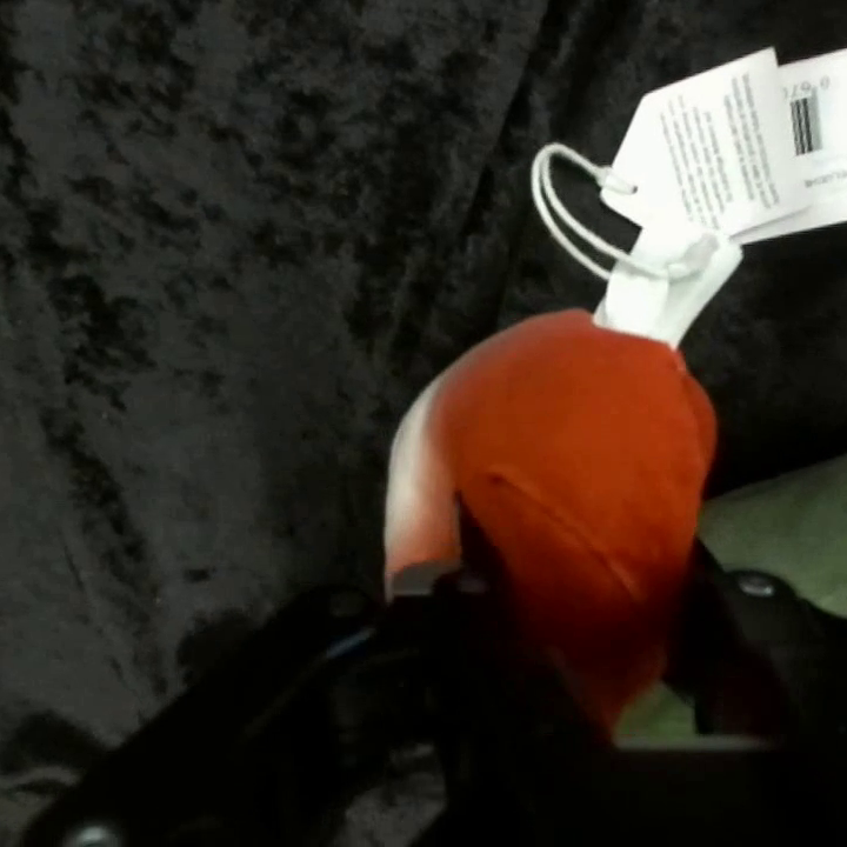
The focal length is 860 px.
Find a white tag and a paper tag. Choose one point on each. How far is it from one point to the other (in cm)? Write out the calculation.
White tag: at (824, 84), depth ≈ 17.0 cm
Paper tag: at (704, 154), depth ≈ 17.5 cm
Offset across the image ≈ 2.5 cm
Depth offset = 17.5 - 17.0 = 0.5 cm
Distance = √(offset across the image² + depth offset²) = √(2.5² + 0.5²) = 2.5 cm
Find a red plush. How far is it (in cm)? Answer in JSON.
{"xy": [558, 431], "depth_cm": 13.5}
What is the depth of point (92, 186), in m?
0.187
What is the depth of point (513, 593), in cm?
13.1
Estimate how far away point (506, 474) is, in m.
0.133
